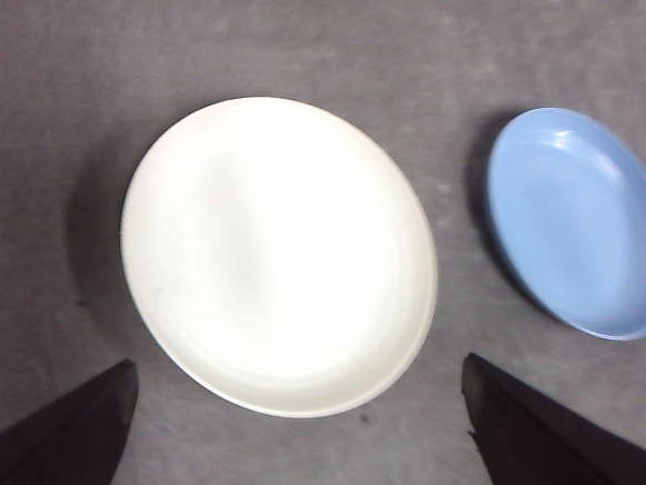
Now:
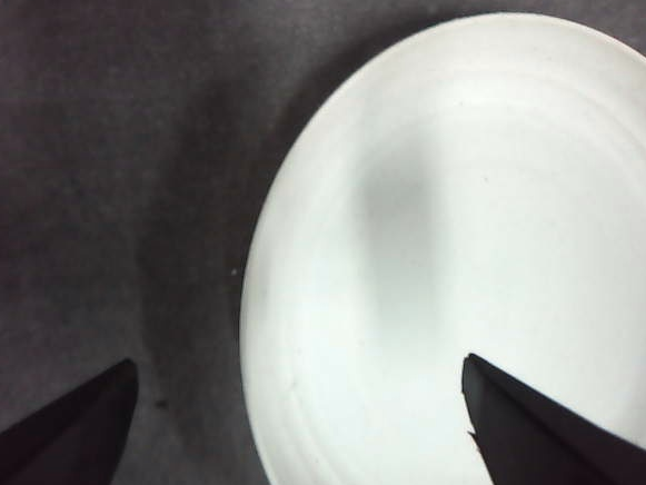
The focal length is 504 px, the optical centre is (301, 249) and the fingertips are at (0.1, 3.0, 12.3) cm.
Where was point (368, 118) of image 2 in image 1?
[191, 142]
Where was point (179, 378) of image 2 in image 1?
[91, 289]
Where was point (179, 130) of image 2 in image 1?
[85, 160]
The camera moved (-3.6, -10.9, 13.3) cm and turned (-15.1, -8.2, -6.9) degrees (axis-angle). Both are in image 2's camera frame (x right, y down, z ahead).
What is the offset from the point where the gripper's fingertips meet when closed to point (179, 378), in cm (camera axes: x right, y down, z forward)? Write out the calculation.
In image 1: (91, 289)
Lens distortion: small
With the camera's turn undone = (91, 289) rotated by (15.1, 8.2, 6.9) degrees = (173, 136)
Shift in y = 136 − 378 = -242 px
Pixels from centre = 136 − 249 = -113 px
Depth = (focal length × move down − pixels from centre × move ahead) / shift = (504 × (-10.9) − (-113) × 13.3) / (-242) = (-5493.6 − (-1502.9)) / (-242) = -3990.7 / (-242) = 16.5 cm
Right of the camera = (x − centre x) × depth / focal length = (179 − 301) × 16.5 / 504 = -4.0 cm
Down from the camera = (y − centre y) × depth / focal length = (378 − 249) × 16.5 / 504 = 4.2 cm
From the fingertips = (right, down, depth) − fingertips = (-4.0, 4.2, 16.5) − (0.1, 3.0, 12.3) = (-4.1, 1.2, 4.2) cm
Would closing now pinch that exact spot? no
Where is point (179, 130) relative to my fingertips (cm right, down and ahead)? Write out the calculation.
In image 1: (85, 160)
Lens distortion: small
With the camera's turn undone = (85, 160) rotated by (15.1, 8.2, 6.9) degrees = (171, -2)
Shift in y = -2 − 130 = -132 px
Pixels from centre = -2 − 249 = -251 px
Depth = (focal length × move down − pixels from centre × move ahead) / shift = (504 × (-10.9) − (-251) × 13.3) / (-132) = (-5493.6 − (-3338.3)) / (-132) = -2155.3 / (-132) = 16.3 cm
Right of the camera = (x − centre x) × depth / focal length = (179 − 301) × 16.3 / 504 = -3.9 cm
Down from the camera = (y − centre y) × depth / focal length = (130 − 249) × 16.3 / 504 = -3.8 cm
From the fingertips = (right, down, depth) − fingertips = (-3.9, -3.8, 16.3) − (0.1, 3.0, 12.3) = (-4.0, -6.8, 4.0) cm
Would closing now pinch that exact spot? no
